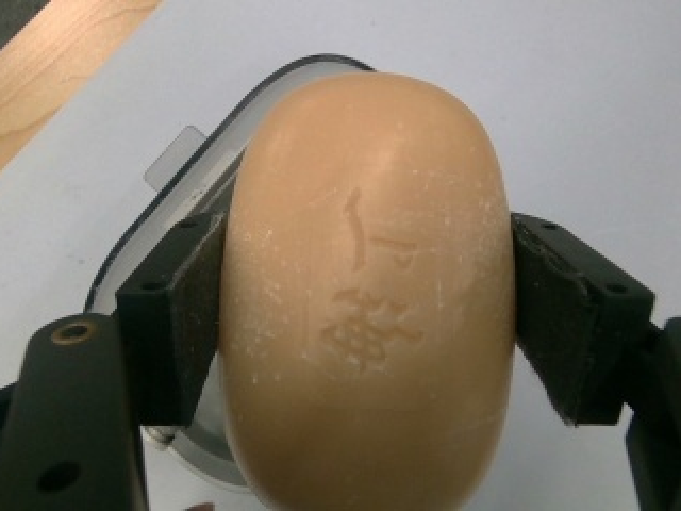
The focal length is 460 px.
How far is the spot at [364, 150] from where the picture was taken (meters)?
Approx. 0.089 m.
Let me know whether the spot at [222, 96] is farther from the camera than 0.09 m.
Yes.
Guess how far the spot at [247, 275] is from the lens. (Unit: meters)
Approx. 0.089 m.
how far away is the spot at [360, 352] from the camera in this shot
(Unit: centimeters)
Approx. 8.0 cm.
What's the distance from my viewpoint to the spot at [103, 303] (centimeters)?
Approx. 12.2 cm.
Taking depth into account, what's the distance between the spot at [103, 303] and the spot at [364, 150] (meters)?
Approx. 0.083 m.
